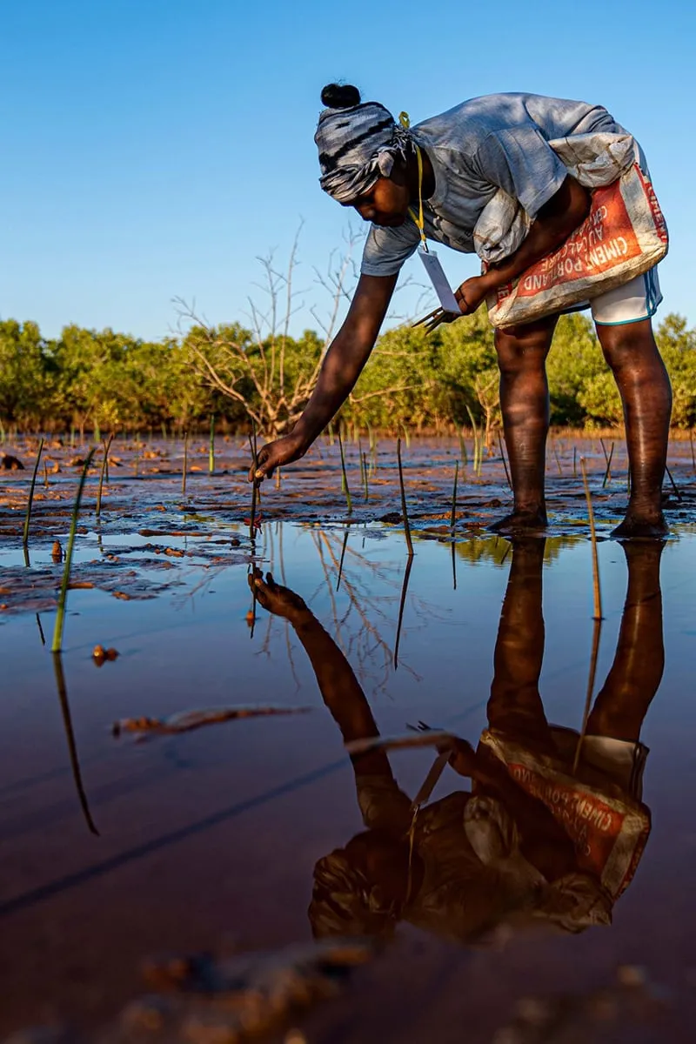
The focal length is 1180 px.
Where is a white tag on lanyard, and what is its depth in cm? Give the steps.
Position in the image: (438, 281)
Edge pixels: (420, 246), (455, 313)
Span in the image = √((455 − 420)² + (313 − 246)²) = 76 px
Actual span ≈ 16.8 cm
Distance from the camera = focal length × actual span ÷ span in the image = 1180 × 16.8 ÷ 76 = 260.8 cm
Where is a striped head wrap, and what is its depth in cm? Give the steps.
Position in the image: (358, 148)
Edge pixels: (328, 192), (386, 109)
Span in the image = √((386 − 328)² + (192 − 109)²) = 101 px
Actual span ≈ 22.6 cm
Distance from the camera = focal length × actual span ÷ span in the image = 1180 × 22.6 ÷ 101 = 264.0 cm
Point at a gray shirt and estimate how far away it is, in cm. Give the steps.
Position in the image: (485, 167)
Edge pixels: (360, 270), (585, 103)
Span in the image = √((585 − 360)² + (270 − 103)²) = 280 px
Actual span ≈ 64.3 cm
Distance from the camera = focal length × actual span ÷ span in the image = 1180 × 64.3 ÷ 280 = 271.0 cm
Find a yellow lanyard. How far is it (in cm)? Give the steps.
Position in the image: (410, 209)
Edge pixels: (407, 113), (425, 252)
Span in the image = √((425 − 407)² + (252 − 113)²) = 140 px
Actual span ≈ 33.1 cm
Distance from the camera = focal length × actual span ÷ span in the image = 1180 × 33.1 ÷ 140 = 279.0 cm
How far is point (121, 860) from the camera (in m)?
1.324
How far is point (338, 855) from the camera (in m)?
1.335
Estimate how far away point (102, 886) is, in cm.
129.5
